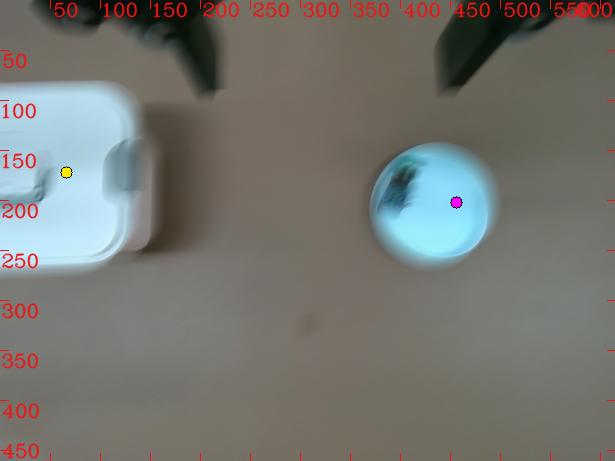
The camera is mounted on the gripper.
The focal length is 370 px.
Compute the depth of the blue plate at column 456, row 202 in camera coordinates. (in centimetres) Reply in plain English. I'd estimate 60 cm.
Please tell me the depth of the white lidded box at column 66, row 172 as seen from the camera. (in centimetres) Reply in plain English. Somewhere near 45 cm.
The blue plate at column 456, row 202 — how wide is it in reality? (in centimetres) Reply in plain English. 18 cm or so.
